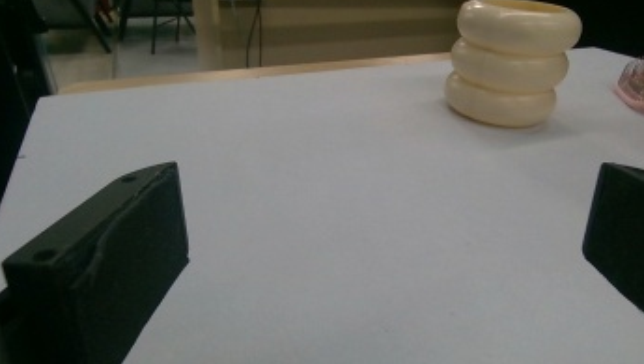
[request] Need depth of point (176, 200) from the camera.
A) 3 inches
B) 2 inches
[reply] A)
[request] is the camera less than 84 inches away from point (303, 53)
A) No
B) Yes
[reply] B)
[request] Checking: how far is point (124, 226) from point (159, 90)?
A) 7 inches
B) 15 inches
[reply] B)
